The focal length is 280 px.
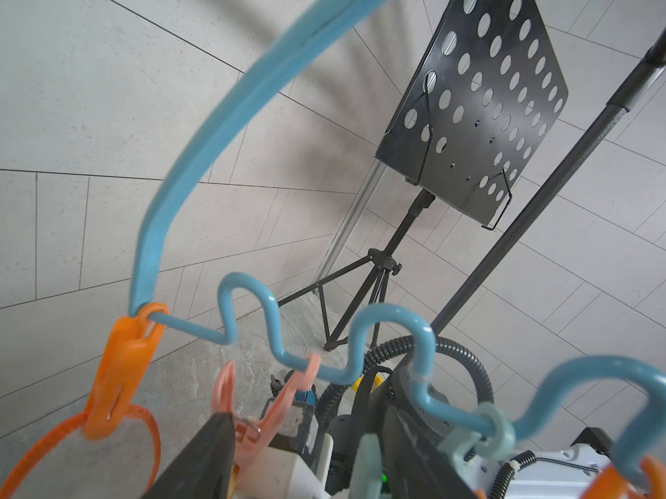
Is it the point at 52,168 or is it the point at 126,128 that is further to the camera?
the point at 126,128

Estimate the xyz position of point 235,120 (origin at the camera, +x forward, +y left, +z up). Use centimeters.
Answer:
(6.6, 2.3, 2.9)

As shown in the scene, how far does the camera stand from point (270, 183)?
0.474m

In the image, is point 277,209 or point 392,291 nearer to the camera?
point 277,209

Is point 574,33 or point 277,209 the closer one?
point 277,209

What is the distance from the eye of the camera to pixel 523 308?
0.741 meters

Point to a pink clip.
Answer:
[277, 418]

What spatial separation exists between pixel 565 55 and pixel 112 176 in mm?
861

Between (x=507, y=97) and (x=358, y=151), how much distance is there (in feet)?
0.997

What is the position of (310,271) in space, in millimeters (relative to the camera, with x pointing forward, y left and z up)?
(892, 77, -68)

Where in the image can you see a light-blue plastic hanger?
(199, 146)

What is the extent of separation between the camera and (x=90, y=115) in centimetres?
22.0

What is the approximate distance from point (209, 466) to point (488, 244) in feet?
2.658

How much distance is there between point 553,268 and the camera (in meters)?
0.703

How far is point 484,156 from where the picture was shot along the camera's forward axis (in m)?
0.509

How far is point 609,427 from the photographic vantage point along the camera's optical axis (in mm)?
704

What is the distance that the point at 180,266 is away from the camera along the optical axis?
1.325 feet

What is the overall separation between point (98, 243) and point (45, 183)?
8.0cm

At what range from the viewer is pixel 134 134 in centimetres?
25.6
